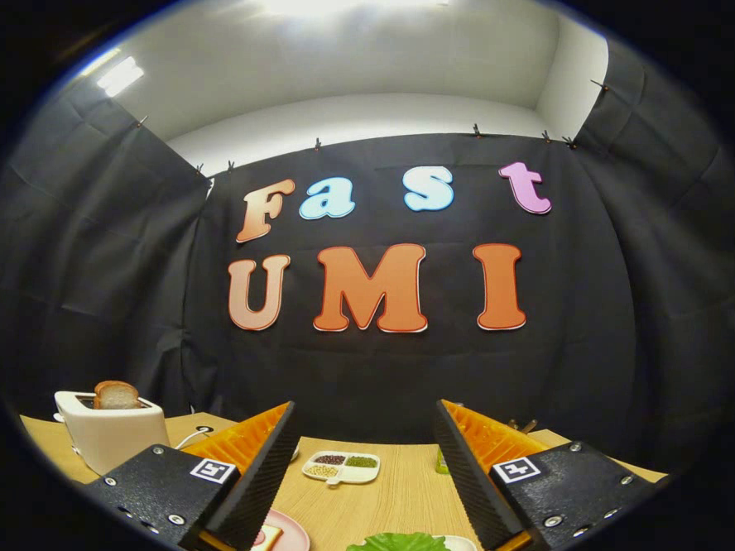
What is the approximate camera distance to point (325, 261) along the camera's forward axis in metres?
0.944

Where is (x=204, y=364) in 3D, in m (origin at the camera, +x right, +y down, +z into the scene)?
(-0.747, 0.446, 1.007)

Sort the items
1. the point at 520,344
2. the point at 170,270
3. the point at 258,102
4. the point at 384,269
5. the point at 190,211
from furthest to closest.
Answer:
the point at 258,102, the point at 190,211, the point at 170,270, the point at 384,269, the point at 520,344

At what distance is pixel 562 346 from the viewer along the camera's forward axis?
65.5 centimetres

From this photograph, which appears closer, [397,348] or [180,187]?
[397,348]

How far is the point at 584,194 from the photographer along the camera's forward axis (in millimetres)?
798

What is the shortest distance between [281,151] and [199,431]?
1.693 meters

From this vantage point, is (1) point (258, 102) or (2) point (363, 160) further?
(1) point (258, 102)

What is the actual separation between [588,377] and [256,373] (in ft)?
3.849

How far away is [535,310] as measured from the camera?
0.713m

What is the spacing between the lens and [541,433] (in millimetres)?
500

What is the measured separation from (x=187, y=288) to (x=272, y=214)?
1.959 ft

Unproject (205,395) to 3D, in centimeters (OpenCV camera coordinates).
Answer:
(-74.2, 60.4, 95.6)

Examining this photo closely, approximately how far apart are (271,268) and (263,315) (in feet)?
0.689

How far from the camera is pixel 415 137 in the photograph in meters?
1.089

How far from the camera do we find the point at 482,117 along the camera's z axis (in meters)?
1.381

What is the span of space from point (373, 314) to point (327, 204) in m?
0.539

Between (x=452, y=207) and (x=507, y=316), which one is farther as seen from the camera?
(x=452, y=207)

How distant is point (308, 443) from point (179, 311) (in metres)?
0.942

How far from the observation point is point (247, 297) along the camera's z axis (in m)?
1.017

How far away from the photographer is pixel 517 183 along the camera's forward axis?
88.7 centimetres

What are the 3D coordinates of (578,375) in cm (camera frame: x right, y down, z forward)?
(66.8, 34.5, 60.4)

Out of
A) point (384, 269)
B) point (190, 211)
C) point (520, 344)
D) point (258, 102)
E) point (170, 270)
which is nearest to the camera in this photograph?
point (520, 344)
